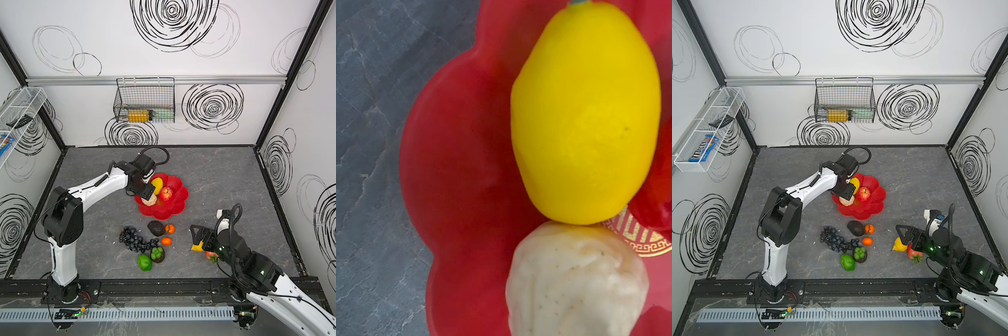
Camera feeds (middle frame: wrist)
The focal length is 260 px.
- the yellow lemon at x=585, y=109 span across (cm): 6
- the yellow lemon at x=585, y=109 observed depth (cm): 9
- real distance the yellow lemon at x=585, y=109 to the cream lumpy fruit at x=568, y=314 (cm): 7
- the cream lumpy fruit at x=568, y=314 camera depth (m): 0.10
